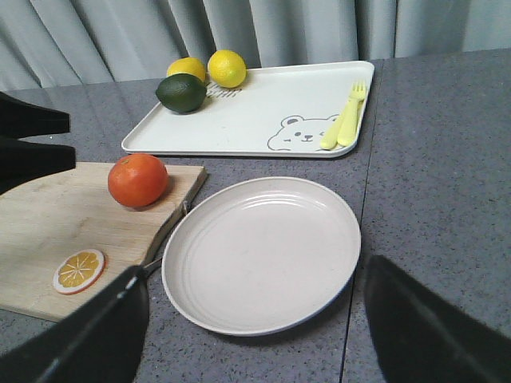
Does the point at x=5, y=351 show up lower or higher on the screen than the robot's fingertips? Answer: lower
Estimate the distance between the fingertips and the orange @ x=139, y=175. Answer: ~37.3 centimeters
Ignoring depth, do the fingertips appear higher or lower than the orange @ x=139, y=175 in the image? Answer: lower
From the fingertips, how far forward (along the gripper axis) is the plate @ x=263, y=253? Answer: ~25.4 centimeters
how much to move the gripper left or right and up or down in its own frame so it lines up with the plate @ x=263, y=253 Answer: right by 0.6 centimeters, then down by 13.9 centimeters
